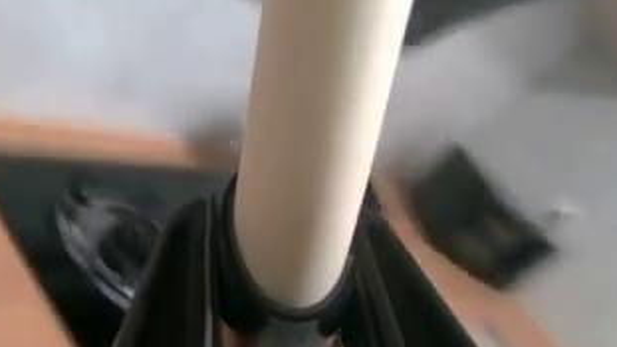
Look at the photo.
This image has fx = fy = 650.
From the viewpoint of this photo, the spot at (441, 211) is 1.878 m away.
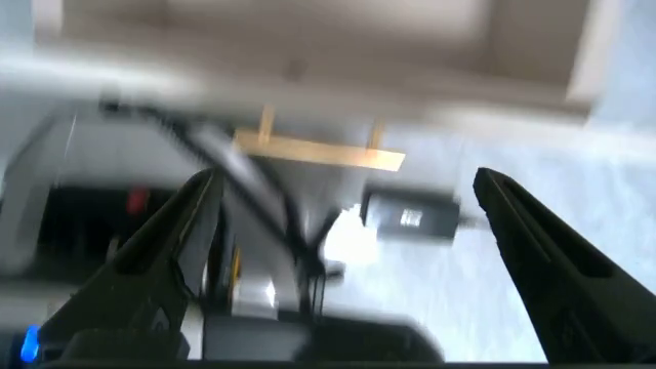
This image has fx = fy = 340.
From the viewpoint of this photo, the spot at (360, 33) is 0.350 m away.
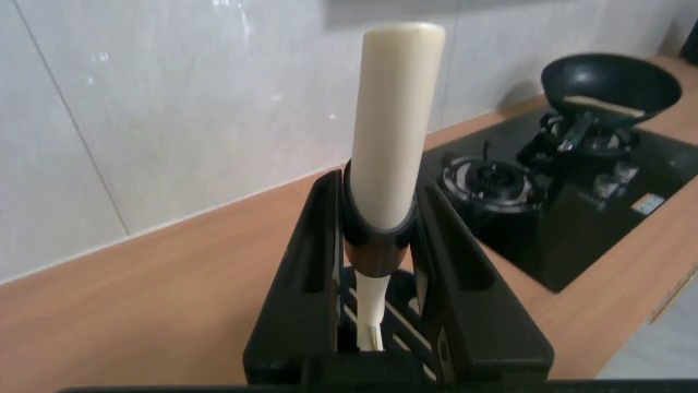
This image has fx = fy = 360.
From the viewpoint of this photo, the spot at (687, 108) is 1.043 m away.
